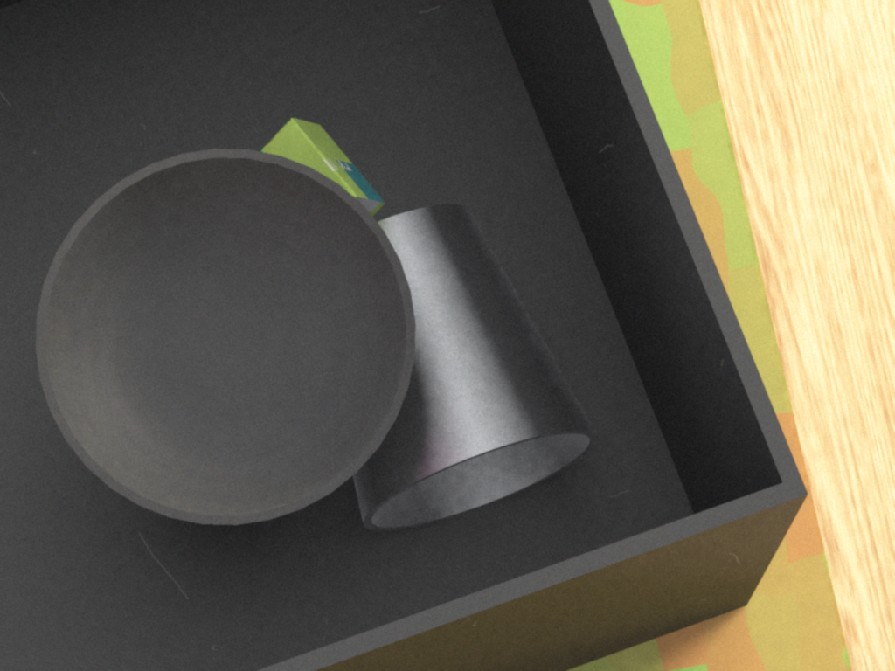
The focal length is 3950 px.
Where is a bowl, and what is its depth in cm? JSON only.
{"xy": [225, 336], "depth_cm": 130.9}
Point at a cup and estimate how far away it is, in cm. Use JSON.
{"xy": [467, 385], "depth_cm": 130.2}
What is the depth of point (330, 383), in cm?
130.5
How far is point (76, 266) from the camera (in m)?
1.29
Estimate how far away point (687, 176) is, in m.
1.41
